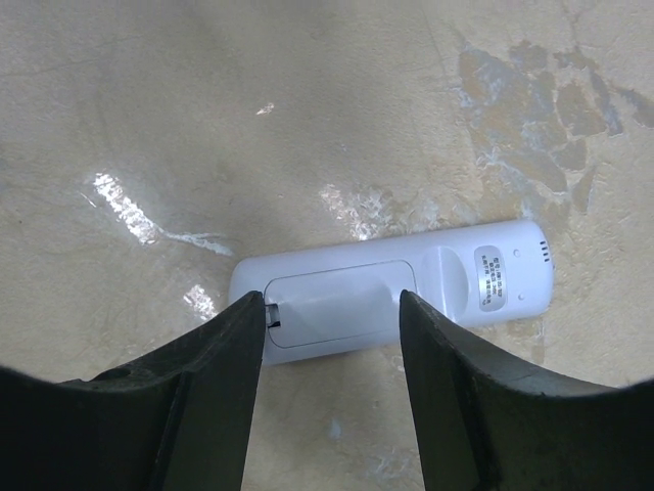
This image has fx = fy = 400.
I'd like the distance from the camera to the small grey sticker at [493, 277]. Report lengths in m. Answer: roughly 0.168 meters
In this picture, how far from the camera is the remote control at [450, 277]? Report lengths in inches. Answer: roughly 6.6 inches
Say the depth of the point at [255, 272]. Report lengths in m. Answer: roughly 0.161 meters
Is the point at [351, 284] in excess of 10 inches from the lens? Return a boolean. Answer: false
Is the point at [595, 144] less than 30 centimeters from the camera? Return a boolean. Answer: true
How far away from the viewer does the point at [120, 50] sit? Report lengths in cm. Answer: roughly 16.6 centimeters
